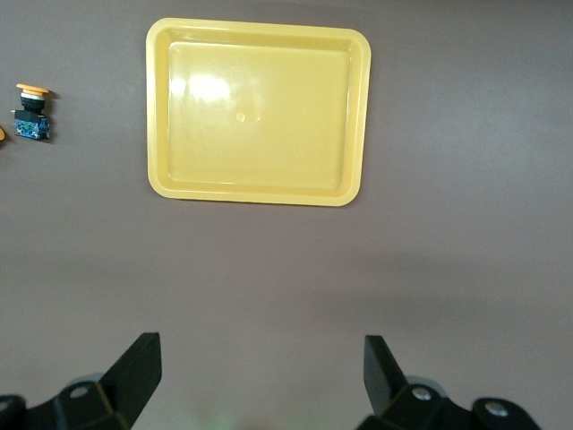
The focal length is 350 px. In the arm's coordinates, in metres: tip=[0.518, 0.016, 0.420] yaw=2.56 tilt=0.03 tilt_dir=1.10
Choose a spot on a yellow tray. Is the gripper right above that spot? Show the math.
Yellow tray: pixel (258, 113)
Spot straight below the gripper: (278, 215)
Offset right in the picture ~ -0.029 m
Offset up in the picture ~ 0.165 m
Picture right, in the arm's axes = (cos(yaw), sin(yaw)) = (cos(2.56), sin(2.56)) = (-0.836, 0.549)
Picture up, in the arm's axes = (-sin(yaw), cos(yaw)) = (-0.549, -0.836)
Move = offset right * picture right + offset up * picture up = -0.029 * (-0.836, 0.549) + 0.165 * (-0.549, -0.836) = (-0.066, -0.154) m
New position = tip + move = (0.518, 0.016) + (-0.066, -0.154) = (0.452, -0.138) m
Length of the move = sqrt((-0.066)**2 + (-0.154)**2) = 0.168 m
Lined up (within 0.02 m)? 0.168 >= 0.02, so no
